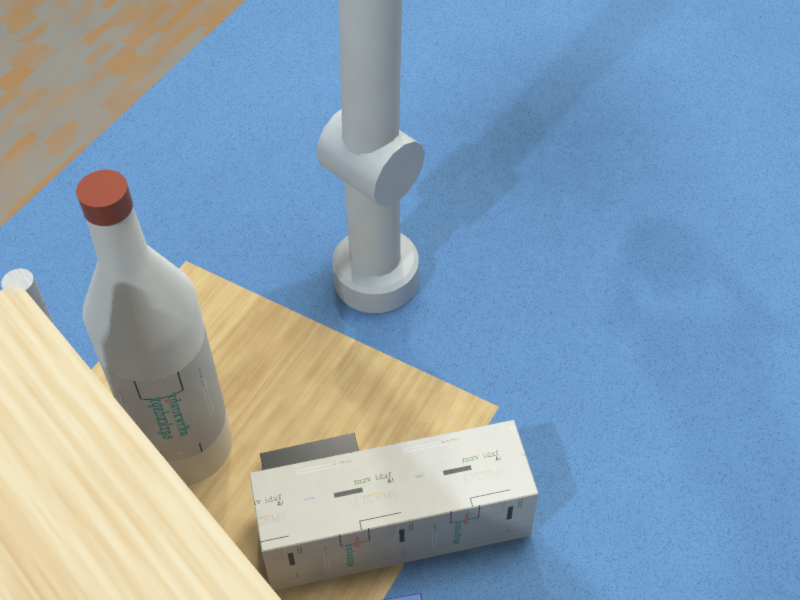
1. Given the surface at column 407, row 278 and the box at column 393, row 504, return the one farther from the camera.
the surface at column 407, row 278
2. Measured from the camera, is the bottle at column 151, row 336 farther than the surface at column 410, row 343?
no
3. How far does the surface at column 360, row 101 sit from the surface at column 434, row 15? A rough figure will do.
~0.45 m
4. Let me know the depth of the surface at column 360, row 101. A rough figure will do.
~0.81 m
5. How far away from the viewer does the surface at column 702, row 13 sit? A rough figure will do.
~1.22 m
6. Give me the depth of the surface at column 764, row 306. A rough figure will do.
~0.99 m
